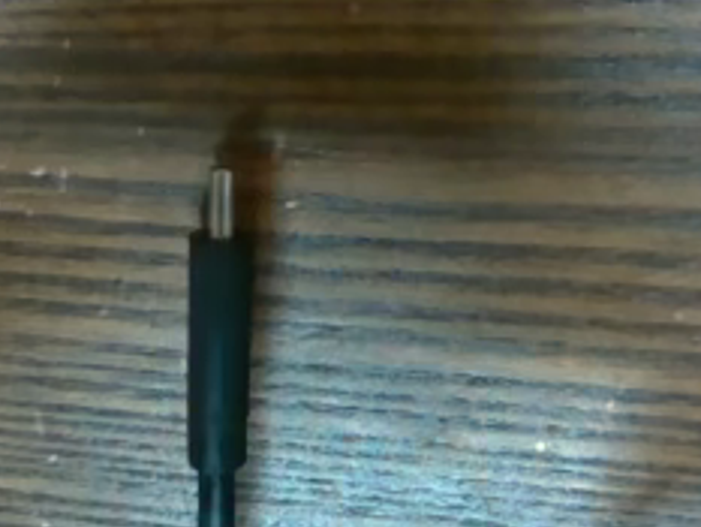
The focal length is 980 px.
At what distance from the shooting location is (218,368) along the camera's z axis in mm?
108

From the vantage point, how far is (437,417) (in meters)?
0.12

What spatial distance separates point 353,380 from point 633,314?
0.03 metres

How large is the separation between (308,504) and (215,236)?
0.04 meters

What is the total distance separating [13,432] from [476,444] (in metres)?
0.06

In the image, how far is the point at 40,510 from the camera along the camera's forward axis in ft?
0.41

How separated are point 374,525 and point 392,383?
19 millimetres

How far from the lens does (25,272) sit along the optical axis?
11.4 cm

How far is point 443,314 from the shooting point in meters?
0.11

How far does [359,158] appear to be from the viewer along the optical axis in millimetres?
107

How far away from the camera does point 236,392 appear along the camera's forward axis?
0.11 meters

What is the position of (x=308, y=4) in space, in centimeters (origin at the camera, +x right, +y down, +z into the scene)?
(-0.5, -2.7, 10.3)

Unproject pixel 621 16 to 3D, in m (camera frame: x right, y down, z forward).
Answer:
(0.026, -0.024, 0.101)

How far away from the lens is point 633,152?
105 millimetres

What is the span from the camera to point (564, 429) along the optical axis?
4.53 inches

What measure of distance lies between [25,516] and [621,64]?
0.296 feet

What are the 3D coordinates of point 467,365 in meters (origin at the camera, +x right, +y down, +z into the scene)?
(0.013, 0.012, 0.114)
